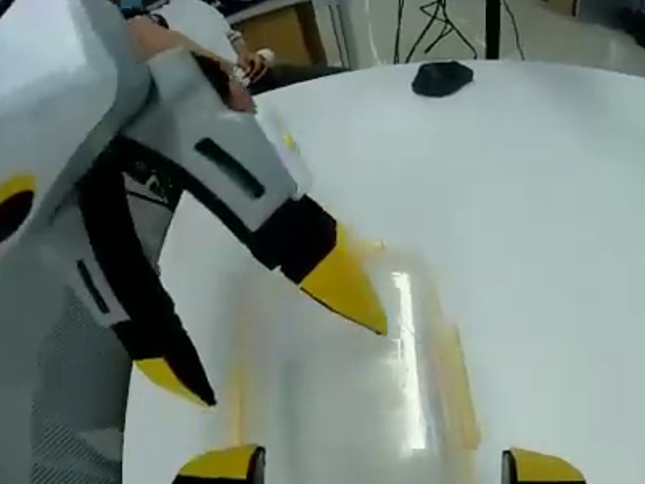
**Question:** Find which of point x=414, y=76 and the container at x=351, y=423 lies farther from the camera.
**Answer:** Farther: point x=414, y=76

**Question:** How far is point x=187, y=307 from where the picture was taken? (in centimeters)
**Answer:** Estimated at 29.6 cm.

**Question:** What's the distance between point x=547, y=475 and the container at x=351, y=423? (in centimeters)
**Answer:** Just about 15.2 cm.

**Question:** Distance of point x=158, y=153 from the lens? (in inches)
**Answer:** Depth: 3.7 in.

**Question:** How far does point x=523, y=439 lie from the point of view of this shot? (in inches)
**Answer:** It's roughly 6.2 in from the lens.

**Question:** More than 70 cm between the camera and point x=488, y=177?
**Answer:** No.

